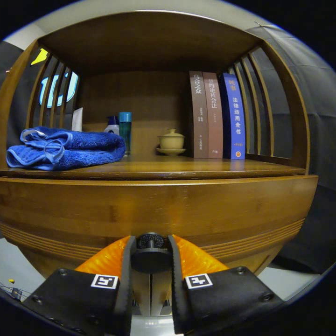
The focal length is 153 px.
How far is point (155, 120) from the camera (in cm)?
47.4
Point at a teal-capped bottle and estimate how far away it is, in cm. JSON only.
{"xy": [124, 130], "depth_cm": 40.5}
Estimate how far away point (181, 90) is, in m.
0.456
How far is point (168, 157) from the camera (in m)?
0.363
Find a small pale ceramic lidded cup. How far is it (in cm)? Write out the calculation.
Pixel: (171, 139)
Edges: (159, 142), (184, 142)
Size in the image = 184 - 159 = 25 px
Actual size ~ 6.8 cm
Distance from the camera = focal length * actual size / size in the image = 153 * 6.8 / 25 = 41.6 cm
